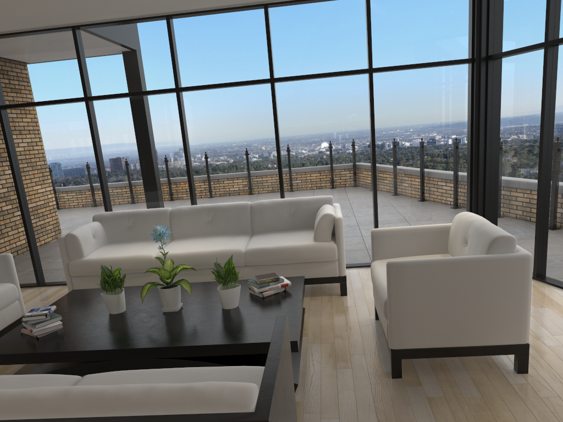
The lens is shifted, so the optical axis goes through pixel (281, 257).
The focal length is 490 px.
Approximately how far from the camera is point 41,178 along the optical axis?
5423mm

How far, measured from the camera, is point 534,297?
4.07m

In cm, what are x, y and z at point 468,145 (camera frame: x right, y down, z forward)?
(192, -115, 497)

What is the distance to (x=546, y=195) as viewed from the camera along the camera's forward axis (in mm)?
4271

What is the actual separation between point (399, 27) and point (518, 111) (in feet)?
4.56

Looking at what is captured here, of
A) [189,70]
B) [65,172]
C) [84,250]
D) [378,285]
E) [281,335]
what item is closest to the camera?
[281,335]

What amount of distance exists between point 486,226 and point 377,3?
283cm

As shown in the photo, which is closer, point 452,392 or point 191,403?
point 191,403

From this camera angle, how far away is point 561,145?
4044mm

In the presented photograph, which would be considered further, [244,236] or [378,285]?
[244,236]

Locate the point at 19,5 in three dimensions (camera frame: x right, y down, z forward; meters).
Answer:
(-2.20, -2.12, 4.08)

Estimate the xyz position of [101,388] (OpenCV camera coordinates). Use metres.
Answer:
(-0.57, 0.42, 1.55)

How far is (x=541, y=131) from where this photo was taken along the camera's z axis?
4156 millimetres

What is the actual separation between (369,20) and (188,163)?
2.31m

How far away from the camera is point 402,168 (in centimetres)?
508

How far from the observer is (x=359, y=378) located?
3.04m

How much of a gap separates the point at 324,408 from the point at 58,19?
14.3ft

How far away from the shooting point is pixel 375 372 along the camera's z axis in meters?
3.10

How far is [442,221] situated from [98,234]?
3605 millimetres

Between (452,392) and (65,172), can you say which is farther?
(65,172)

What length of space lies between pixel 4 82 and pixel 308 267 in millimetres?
3825

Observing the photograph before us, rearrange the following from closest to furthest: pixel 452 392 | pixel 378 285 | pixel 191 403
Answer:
1. pixel 191 403
2. pixel 452 392
3. pixel 378 285

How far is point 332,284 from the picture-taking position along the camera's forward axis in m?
4.85
